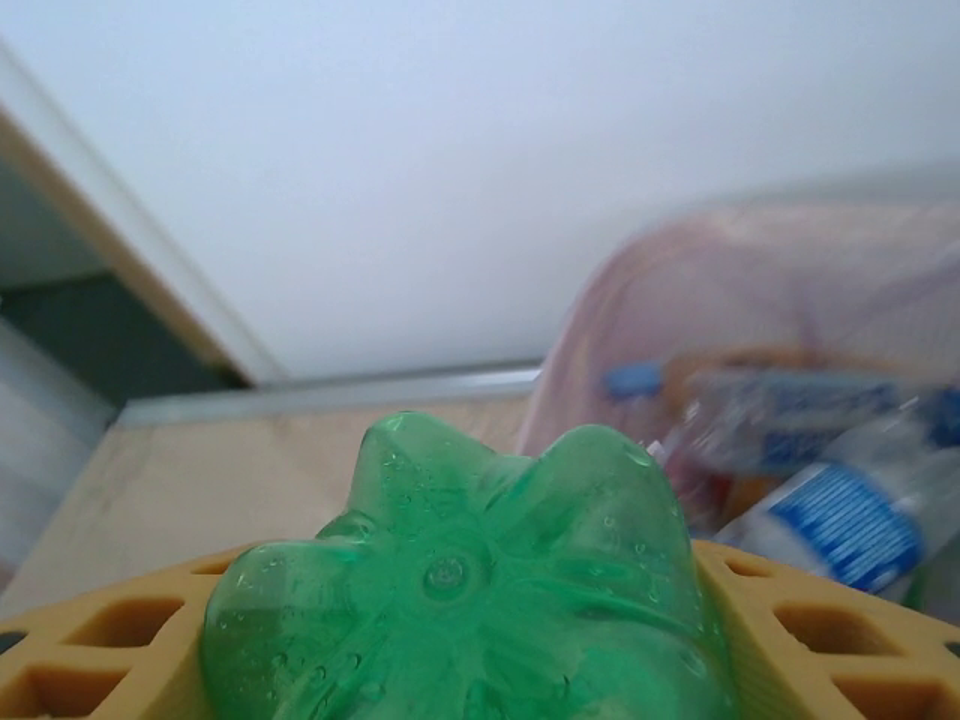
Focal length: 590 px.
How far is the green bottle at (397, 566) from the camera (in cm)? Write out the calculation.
True size ≈ 5.7 cm
Edges: (231, 566), (693, 566)
Size in pixels = 693 − 231 = 462 px
Depth = focal length × true size / size in pixels = 590 × 5.7 / 462 = 7.3 cm
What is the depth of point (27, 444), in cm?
84.0
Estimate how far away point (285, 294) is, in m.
0.772
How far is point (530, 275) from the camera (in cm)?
67.5
